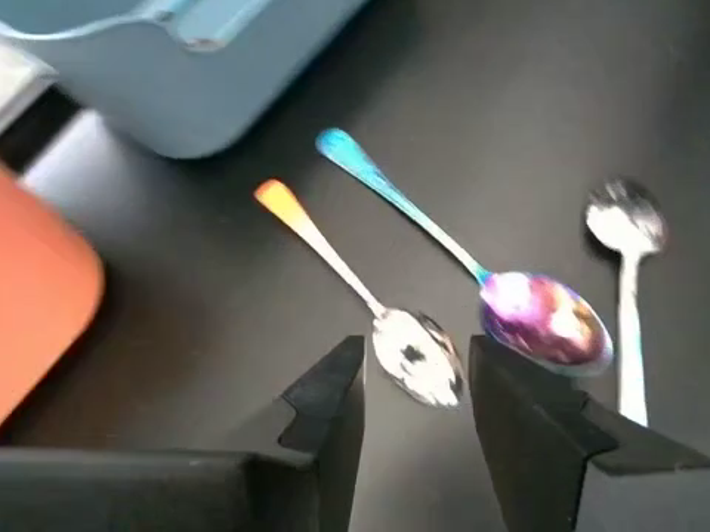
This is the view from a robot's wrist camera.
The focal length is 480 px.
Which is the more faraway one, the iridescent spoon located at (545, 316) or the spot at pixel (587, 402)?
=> The iridescent spoon located at (545, 316)
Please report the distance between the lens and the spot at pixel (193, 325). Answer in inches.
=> 10.8 inches
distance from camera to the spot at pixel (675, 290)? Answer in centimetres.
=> 23.3 centimetres
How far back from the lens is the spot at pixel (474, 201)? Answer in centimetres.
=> 27.2 centimetres
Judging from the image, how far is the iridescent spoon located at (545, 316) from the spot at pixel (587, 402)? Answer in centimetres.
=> 15.0 centimetres
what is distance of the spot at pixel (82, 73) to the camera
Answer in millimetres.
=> 229 millimetres
